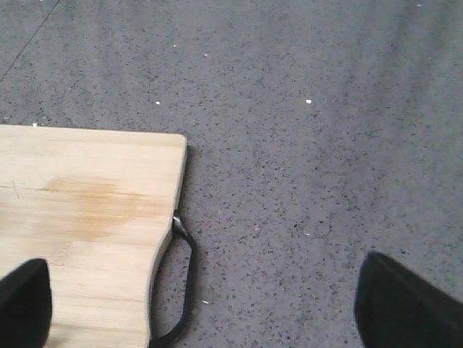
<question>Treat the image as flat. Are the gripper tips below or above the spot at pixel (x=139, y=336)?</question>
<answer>above</answer>
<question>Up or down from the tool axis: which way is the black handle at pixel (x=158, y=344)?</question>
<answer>down</answer>
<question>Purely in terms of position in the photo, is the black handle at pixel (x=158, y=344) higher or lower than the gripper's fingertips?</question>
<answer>lower</answer>
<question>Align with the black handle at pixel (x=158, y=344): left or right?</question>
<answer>left</answer>
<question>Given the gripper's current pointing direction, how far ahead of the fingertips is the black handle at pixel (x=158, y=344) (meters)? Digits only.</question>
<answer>0.105</answer>
